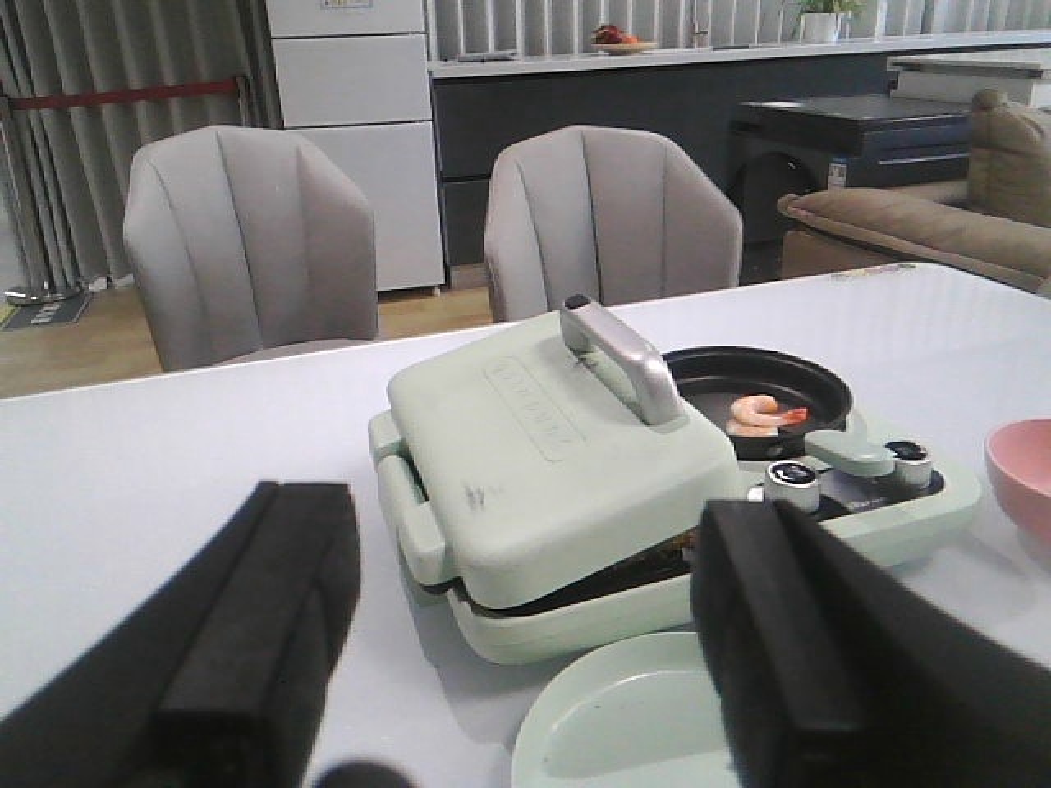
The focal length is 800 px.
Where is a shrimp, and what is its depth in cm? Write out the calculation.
Location: (757, 409)
Opposite edges: (731, 407), (807, 416)
Apparent size = √((807 − 731)² + (416 − 407)²) = 77 px
Real size ≈ 5.5 cm
Distance from the camera = focal length × real size / apparent size = 800 × 5.5 / 77 = 57.1 cm
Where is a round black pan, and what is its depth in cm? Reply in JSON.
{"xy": [713, 376], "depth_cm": 68.7}
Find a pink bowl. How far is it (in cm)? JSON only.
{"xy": [1015, 447], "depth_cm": 56.7}
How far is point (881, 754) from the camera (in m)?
0.074
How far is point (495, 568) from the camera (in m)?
0.406
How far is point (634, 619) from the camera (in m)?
0.442
